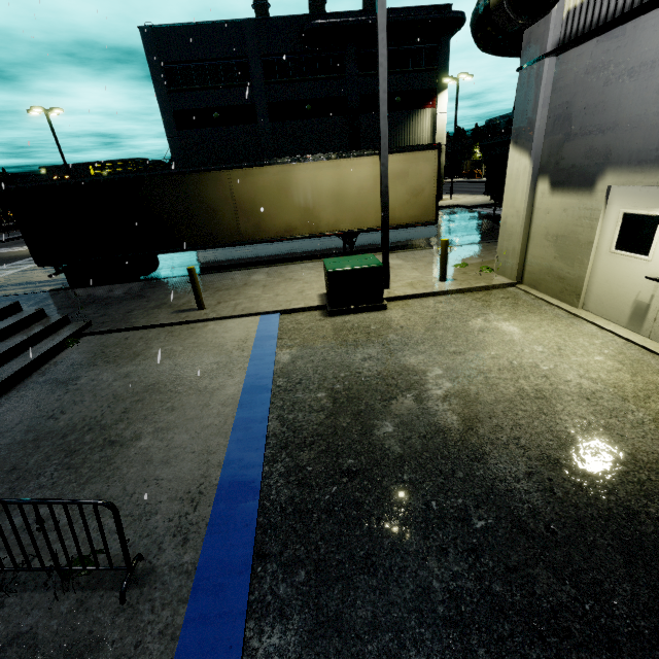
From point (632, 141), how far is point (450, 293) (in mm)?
4398

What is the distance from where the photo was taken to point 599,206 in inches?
251

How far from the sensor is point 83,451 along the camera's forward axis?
4.52 meters

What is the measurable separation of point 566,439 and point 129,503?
17.0ft

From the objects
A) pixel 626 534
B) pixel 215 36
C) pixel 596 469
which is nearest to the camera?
pixel 626 534

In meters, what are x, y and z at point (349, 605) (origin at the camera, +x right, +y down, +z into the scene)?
(0.16, 2.23, 2.66)

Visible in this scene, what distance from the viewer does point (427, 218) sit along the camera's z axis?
1295 centimetres

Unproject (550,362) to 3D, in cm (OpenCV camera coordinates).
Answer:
(371, 56, 553)

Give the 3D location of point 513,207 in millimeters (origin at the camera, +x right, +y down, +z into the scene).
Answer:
(4807, -3191, 8617)

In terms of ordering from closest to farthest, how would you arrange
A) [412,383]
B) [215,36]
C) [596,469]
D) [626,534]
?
[626,534] → [596,469] → [412,383] → [215,36]

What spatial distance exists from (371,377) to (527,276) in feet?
19.4

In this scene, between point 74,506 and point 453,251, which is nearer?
point 74,506

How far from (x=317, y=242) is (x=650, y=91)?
1473cm

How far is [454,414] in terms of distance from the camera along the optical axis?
15.1 ft

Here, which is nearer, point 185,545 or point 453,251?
point 185,545

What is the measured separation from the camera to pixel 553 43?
6859 millimetres

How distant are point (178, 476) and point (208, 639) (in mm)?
1823

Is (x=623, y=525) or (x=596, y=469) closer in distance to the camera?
(x=623, y=525)

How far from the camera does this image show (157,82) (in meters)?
27.0

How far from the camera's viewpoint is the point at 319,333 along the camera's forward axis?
292 inches

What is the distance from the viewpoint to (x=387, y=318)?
25.6ft

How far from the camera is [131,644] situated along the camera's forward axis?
252 centimetres

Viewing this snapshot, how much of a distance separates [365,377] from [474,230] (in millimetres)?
15540
